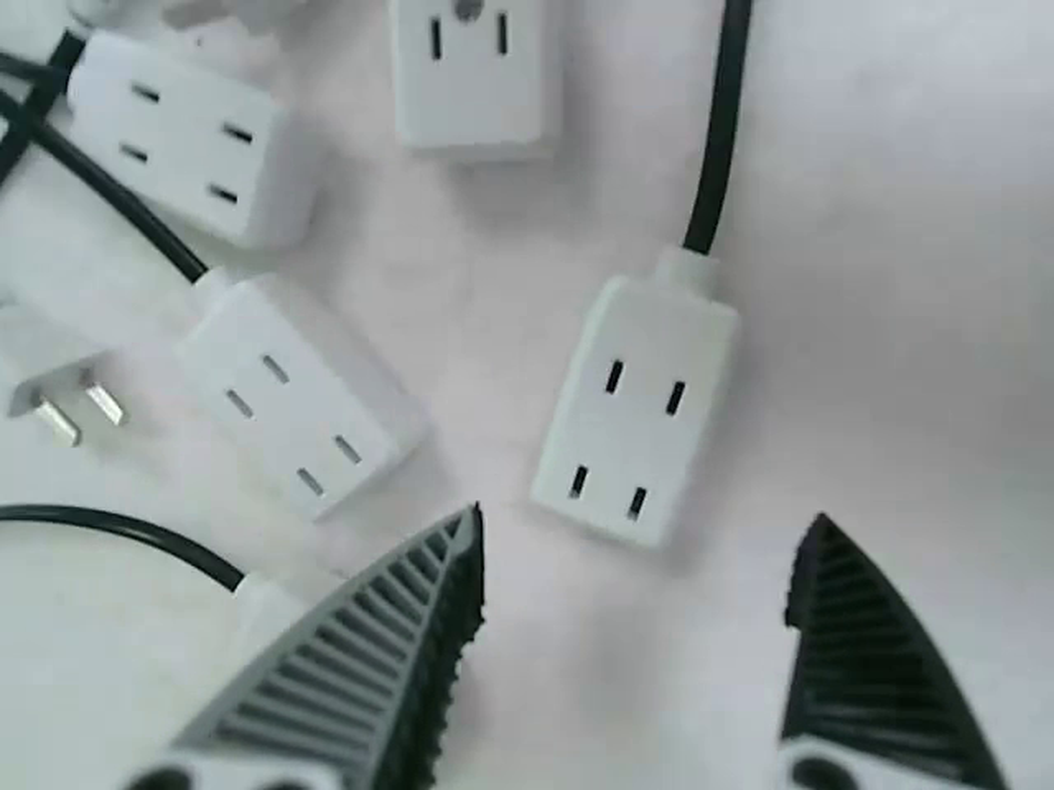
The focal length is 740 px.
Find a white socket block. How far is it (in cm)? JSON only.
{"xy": [188, 135], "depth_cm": 15.0}
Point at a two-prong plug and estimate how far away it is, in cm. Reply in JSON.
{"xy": [45, 361], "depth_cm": 17.6}
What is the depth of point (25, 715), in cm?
22.1
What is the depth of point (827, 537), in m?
0.113
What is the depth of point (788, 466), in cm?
15.5
